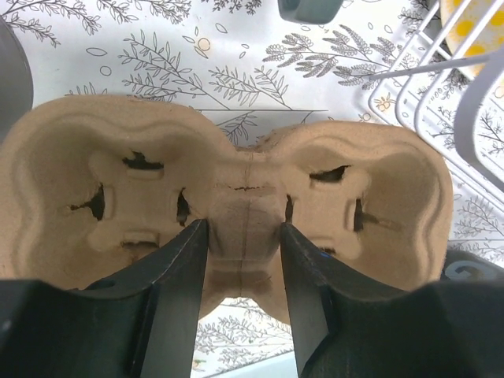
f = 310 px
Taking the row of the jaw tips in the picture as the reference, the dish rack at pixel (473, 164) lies above it.
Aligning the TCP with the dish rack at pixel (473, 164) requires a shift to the right.
